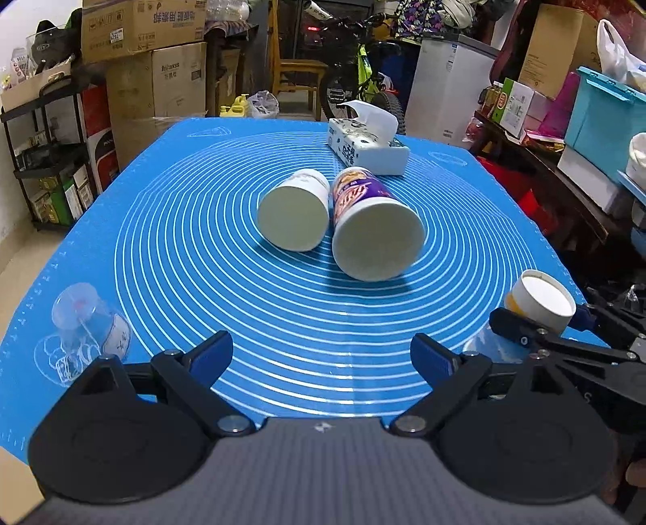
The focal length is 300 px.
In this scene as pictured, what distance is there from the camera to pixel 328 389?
19.6cm

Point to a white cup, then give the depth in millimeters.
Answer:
(295, 215), 272 millimeters

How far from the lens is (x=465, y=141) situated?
1.309 metres

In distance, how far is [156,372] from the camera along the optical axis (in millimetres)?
79

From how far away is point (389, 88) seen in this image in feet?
6.631

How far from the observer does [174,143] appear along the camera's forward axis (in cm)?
47.2

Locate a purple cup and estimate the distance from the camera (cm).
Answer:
(372, 225), 24.4 cm

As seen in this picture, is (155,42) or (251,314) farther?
(155,42)

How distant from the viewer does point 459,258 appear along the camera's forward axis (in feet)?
1.061

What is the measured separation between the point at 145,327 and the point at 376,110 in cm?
41.0

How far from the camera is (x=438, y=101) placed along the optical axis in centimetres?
138.0

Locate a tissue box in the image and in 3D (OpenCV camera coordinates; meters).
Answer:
(369, 148), at (0.065, -0.165, 0.407)

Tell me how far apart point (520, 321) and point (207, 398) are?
0.561ft

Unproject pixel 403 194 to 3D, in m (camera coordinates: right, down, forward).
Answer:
(0.113, -0.098, 0.415)

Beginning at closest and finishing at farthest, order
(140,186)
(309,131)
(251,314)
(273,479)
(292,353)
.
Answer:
1. (273,479)
2. (292,353)
3. (251,314)
4. (140,186)
5. (309,131)

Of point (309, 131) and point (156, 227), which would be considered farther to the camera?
point (309, 131)

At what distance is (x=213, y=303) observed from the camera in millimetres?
238

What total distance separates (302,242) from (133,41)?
2.978ft

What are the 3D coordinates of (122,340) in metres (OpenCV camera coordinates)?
(-0.149, 0.057, 0.182)

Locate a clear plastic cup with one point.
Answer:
[81, 318]

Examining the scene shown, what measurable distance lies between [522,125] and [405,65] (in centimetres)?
137.6
